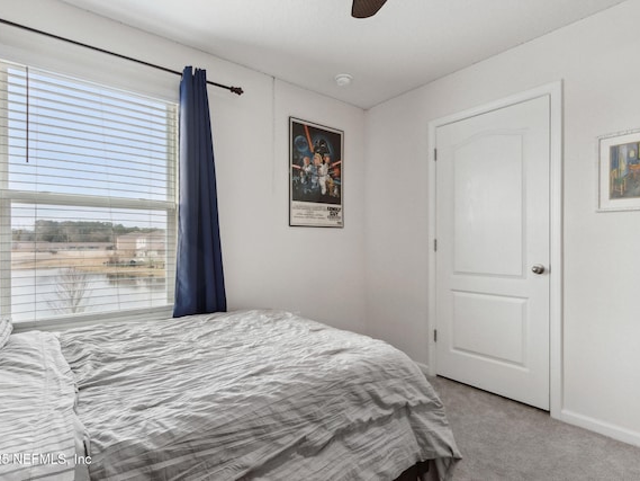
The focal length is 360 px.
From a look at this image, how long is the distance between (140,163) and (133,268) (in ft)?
2.23

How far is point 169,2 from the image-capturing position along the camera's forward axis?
6.64 ft

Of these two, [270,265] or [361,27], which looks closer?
[361,27]

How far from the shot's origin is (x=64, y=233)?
2074 millimetres

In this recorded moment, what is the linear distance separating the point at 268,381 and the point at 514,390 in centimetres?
205

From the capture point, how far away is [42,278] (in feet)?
6.61

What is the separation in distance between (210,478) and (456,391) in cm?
222

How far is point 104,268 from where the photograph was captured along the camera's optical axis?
220 cm

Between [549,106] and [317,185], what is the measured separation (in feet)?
5.86

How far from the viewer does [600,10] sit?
2.02 m

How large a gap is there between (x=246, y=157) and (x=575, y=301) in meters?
2.43

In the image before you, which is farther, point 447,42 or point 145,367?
point 447,42

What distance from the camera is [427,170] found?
2.96m

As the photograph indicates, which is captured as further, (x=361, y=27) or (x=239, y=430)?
(x=361, y=27)

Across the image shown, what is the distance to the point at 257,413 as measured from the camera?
40.7 inches

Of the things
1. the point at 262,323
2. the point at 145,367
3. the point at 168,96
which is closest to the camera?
the point at 145,367

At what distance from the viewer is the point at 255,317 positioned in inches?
85.6

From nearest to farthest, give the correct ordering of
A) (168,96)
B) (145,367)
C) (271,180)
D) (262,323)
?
(145,367)
(262,323)
(168,96)
(271,180)

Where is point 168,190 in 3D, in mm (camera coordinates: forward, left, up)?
(2465, 1041, 340)

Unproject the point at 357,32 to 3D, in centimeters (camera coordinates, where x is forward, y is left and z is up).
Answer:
(226, -24, 133)

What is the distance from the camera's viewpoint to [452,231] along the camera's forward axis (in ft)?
9.17

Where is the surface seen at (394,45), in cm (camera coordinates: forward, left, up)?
(240, -51, 132)

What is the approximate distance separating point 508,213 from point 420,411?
167 cm
